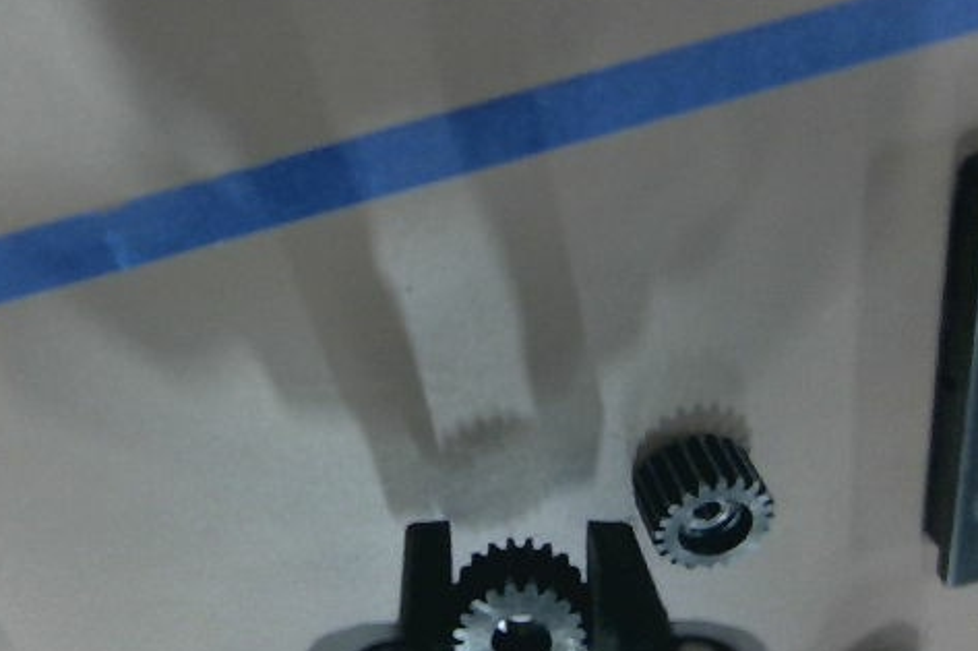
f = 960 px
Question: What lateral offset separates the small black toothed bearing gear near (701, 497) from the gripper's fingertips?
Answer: 3.0 centimetres right, more or less.

